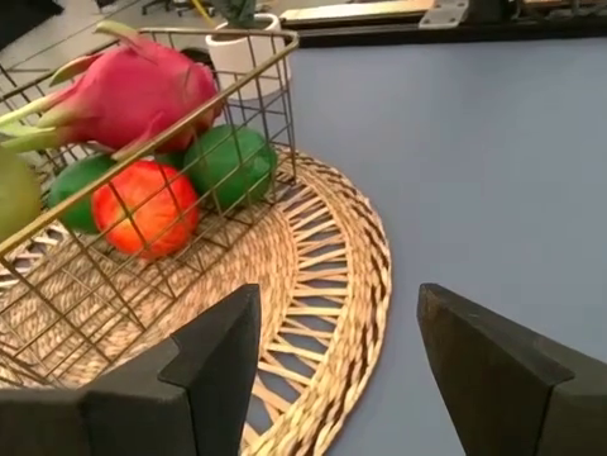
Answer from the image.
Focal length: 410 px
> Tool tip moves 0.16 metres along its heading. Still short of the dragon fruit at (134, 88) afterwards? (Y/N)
Y
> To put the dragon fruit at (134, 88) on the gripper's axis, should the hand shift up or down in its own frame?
Up
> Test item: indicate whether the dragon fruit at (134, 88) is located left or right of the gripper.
Left
